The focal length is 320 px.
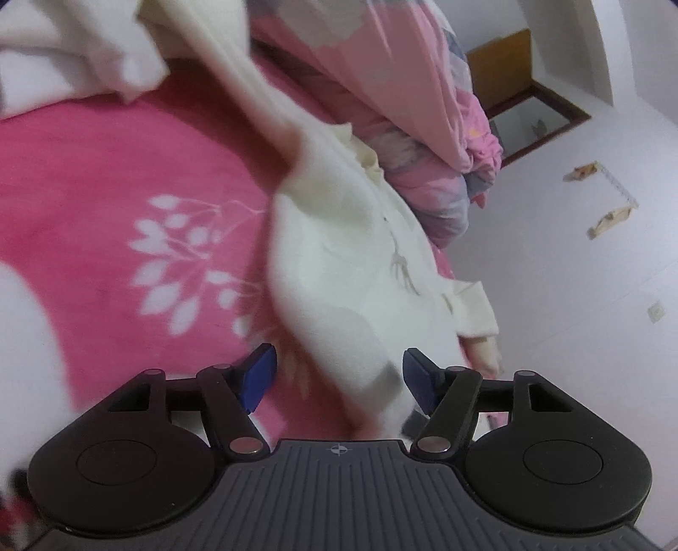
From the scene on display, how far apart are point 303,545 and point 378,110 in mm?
628

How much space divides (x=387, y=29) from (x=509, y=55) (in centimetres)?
229.7

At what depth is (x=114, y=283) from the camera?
0.094m

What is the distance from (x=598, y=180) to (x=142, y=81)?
2141 millimetres

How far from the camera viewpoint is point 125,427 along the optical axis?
5.6 cm

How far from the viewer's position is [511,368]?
4.437 ft

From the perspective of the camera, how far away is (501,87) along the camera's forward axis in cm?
207.1

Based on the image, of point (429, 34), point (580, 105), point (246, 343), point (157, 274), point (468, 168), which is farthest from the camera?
point (580, 105)

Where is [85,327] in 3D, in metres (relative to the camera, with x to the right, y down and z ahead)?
(-0.084, 0.016, 0.078)

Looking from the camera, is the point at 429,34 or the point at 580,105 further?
the point at 580,105

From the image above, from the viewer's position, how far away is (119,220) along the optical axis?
10.6 cm

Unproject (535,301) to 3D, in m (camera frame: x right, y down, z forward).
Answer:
(1.007, 0.122, 1.417)

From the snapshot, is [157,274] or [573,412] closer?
[573,412]

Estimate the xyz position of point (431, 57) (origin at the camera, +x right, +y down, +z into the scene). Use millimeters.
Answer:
(143, -351, 398)

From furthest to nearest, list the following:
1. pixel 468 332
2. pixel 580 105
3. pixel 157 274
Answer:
pixel 580 105, pixel 468 332, pixel 157 274

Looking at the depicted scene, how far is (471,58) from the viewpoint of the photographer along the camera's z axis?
5.842 feet

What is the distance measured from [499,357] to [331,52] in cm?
77.6

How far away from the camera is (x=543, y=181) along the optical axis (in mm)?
1666

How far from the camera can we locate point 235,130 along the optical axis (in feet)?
0.757

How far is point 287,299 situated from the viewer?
0.526ft

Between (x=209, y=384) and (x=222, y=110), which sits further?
(x=222, y=110)

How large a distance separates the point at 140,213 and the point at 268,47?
0.462 metres

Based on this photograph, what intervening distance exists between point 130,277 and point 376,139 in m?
0.627
